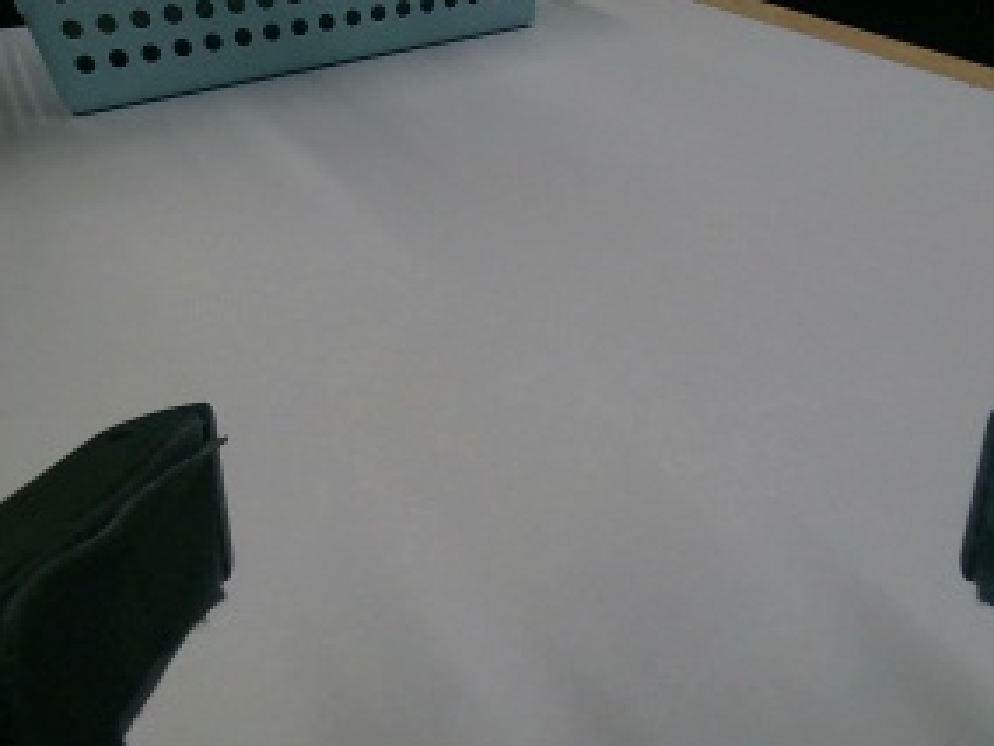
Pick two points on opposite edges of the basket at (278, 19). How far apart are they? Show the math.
True span ≈ 22.7 cm
Opposite edges: (33, 36), (474, 36)
Apparent span = 474 − 33 = 441 px
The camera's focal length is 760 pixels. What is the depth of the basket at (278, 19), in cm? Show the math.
Depth = focal length × true span ÷ apparent span = 760 × 22.7 ÷ 441 = 39.1 cm
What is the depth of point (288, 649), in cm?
15.8
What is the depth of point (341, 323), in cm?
24.3
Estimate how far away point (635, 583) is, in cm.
17.1
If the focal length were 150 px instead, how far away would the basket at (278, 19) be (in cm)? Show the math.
Depth = focal length × true span ÷ apparent span = 150 × 22.7 ÷ 441 = 7.7 cm
